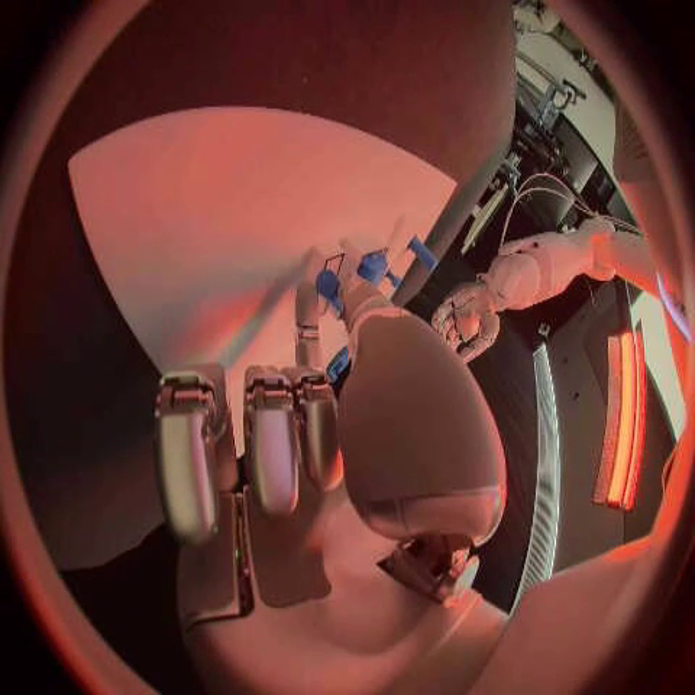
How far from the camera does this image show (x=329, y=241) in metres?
0.133

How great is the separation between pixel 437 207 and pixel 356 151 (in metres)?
0.222

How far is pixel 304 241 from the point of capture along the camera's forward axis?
116 mm

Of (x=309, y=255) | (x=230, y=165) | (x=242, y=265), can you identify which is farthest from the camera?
(x=309, y=255)

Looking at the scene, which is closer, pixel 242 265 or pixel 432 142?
pixel 242 265

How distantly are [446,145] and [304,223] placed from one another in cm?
18.3

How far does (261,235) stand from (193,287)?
0.132 feet

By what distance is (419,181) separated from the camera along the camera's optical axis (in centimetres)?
16.3

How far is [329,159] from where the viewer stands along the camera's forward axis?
0.087m

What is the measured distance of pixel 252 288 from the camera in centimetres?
10.9

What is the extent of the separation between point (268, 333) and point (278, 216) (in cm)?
8.0

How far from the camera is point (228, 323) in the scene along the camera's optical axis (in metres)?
0.109

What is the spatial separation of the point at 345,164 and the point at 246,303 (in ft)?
0.297

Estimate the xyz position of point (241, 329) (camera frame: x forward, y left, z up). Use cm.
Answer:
(12.2, 6.8, 1.0)

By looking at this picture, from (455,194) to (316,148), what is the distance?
31.5cm

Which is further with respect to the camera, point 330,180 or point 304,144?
point 330,180

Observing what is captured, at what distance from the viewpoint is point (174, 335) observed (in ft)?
0.264

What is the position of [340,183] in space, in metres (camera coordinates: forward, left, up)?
(0.104, 0.001, 0.081)

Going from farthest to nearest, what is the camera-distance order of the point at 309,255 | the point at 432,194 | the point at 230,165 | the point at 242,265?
the point at 432,194, the point at 309,255, the point at 242,265, the point at 230,165

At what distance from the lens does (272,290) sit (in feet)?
0.406

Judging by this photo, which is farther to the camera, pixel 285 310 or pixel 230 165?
pixel 285 310

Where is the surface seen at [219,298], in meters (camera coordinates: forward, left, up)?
(0.093, 0.067, 0.021)

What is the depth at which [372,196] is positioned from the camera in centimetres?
13.3
